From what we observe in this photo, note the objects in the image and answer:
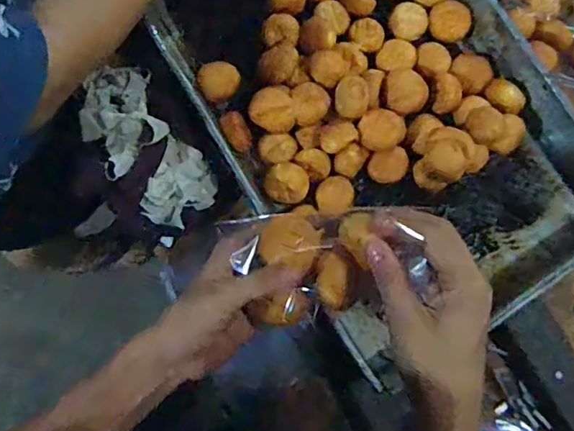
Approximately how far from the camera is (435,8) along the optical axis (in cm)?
67.0

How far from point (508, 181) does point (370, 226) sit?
0.34 metres

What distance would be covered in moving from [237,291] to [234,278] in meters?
0.01

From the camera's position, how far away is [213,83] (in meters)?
0.65

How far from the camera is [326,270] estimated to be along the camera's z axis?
42.7 centimetres

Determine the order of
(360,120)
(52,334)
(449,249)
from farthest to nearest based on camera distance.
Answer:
(52,334)
(360,120)
(449,249)

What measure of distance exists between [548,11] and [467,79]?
186 mm

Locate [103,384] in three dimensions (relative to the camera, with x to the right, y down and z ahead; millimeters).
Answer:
(-136, 124, 434)

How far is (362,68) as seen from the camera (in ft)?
2.17

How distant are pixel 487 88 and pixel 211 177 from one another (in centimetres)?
36.1

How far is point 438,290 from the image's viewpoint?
0.38 m

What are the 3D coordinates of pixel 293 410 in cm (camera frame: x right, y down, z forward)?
(1.1, 23.3, 69.6)

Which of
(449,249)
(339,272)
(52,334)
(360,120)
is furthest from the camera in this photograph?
(52,334)

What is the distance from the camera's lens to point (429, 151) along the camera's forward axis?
2.076 ft

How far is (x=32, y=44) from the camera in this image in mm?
462

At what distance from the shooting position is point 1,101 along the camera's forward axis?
1.520 ft

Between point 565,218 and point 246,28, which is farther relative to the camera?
point 246,28

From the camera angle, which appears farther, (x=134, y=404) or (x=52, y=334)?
(x=52, y=334)

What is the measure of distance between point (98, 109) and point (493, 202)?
1.660 feet

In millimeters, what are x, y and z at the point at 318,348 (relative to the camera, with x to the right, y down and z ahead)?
(41, 161, 696)

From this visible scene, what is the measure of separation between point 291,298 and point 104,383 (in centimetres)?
15.3

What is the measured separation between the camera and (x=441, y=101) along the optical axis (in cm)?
65.8
